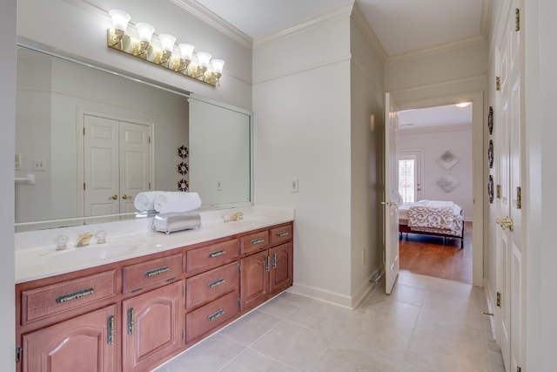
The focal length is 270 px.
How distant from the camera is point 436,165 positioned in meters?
7.75

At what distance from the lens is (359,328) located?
2.12m

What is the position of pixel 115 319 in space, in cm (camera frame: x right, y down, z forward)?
(-85, 70, 140)

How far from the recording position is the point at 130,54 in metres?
1.95

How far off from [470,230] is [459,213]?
1849 mm

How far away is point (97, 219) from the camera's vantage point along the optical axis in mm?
1805

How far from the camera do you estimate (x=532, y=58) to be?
0.90 meters

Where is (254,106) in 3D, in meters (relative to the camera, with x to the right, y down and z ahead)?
(-0.27, -0.90, 3.03)

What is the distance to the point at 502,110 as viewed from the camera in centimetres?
182

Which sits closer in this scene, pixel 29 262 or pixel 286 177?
pixel 29 262

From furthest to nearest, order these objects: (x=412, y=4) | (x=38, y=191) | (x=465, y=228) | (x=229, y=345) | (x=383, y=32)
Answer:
(x=465, y=228), (x=383, y=32), (x=412, y=4), (x=229, y=345), (x=38, y=191)

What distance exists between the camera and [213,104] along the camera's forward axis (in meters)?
2.63

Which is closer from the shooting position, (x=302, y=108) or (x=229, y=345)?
(x=229, y=345)

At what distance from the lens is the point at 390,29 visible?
9.04 feet

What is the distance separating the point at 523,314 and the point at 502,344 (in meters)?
0.96

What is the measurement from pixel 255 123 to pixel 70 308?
7.58 feet

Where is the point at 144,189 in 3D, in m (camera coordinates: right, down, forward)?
(-1.03, 0.03, 2.04)

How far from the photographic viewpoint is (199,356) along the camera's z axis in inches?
70.2

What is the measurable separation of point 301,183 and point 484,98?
2.19 meters

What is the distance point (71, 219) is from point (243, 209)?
1519 mm

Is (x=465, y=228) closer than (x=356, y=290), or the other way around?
(x=356, y=290)

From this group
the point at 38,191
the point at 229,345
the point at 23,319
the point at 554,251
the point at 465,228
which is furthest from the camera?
the point at 465,228

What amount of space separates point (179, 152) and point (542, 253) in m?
2.27
